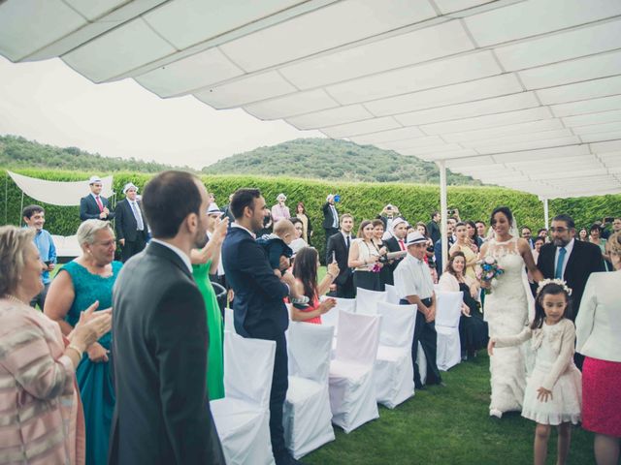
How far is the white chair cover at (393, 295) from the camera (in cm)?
607.8
